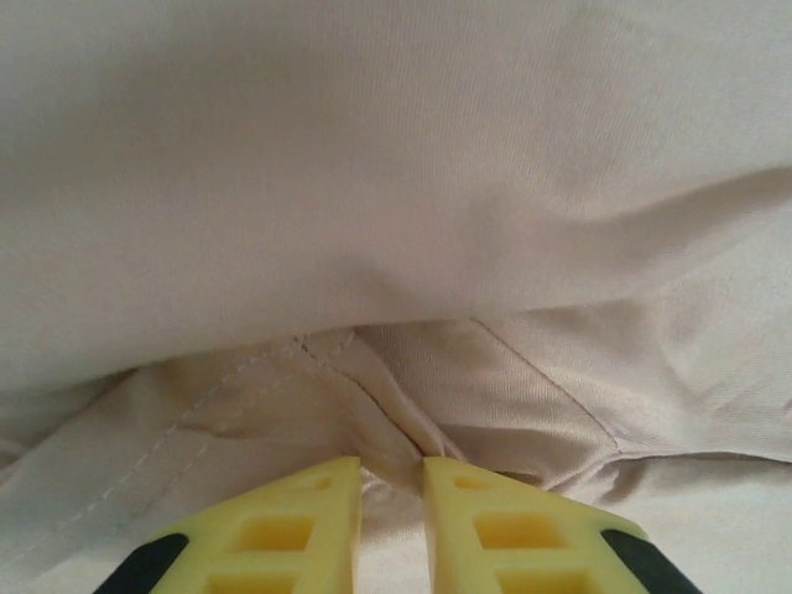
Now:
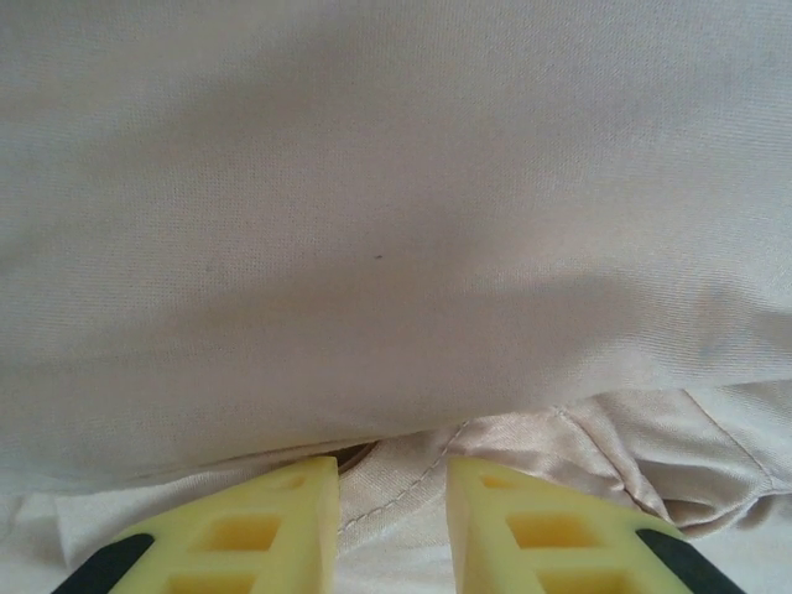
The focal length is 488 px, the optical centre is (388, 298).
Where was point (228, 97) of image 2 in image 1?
out of view
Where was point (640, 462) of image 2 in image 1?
[450, 427]
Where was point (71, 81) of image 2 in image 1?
out of view
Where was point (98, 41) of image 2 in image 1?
out of view
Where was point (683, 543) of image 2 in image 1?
on the gripper
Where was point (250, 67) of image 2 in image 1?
out of view
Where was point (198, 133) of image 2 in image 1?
out of view
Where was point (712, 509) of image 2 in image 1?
[547, 481]
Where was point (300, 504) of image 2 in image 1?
on the gripper
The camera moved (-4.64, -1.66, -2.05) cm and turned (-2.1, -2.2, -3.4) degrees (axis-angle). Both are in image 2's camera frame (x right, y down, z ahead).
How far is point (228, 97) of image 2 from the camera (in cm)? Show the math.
Match in image 1: out of view, so can't triangulate
Depth: about 8.2 cm
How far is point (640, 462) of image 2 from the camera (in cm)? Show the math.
Match in image 1: (450, 427)
Lens distortion: small
Without the rotation = (450, 427) rotated by (2.1, 2.2, 3.4) degrees = (461, 413)
Disparity in x = 461 - 640 = -179 px
Pixels from centre = 461 - 388 = 73 px
Depth = (focal length * move right - pixels from centre * move ahead) / disparity = (488 * (-4.64) - 73 * (-2.05)) / (-179) = (-2264.32 - (-149.65)) / (-179) = -2114.67 / (-179) = 11.8 cm
